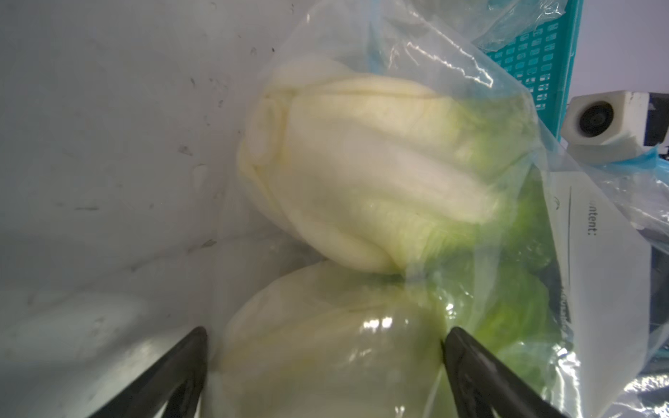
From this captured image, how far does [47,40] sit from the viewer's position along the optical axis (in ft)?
0.220

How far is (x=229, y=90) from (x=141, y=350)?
0.105 m

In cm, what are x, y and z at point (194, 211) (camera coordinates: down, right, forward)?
(0.1, -6.0, 10.3)

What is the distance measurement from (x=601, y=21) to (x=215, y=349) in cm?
72.5

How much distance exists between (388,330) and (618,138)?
0.689ft

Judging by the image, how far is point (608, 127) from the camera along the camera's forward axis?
169 mm

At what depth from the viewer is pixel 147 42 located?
0.271 feet

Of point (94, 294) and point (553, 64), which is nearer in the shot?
point (94, 294)

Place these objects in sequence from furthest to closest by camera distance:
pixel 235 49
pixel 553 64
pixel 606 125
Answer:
pixel 553 64 > pixel 606 125 > pixel 235 49

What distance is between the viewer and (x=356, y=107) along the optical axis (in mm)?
76

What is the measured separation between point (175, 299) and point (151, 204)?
0.039 metres

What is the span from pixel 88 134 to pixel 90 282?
0.047 meters

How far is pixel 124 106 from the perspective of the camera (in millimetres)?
81

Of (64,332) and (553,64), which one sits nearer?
(64,332)

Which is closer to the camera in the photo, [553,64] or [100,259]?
[100,259]

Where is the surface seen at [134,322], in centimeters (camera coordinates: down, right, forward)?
(4.1, -7.7, 9.3)

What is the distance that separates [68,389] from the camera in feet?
0.265

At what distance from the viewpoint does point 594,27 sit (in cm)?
44.3

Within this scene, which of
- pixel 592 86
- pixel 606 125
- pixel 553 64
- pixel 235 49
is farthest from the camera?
pixel 592 86

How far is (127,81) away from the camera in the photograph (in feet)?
0.264

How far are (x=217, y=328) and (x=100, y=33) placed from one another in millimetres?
115

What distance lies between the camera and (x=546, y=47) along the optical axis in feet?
0.887

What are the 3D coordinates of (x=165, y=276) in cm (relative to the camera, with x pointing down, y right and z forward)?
(2.6, -6.9, 9.9)
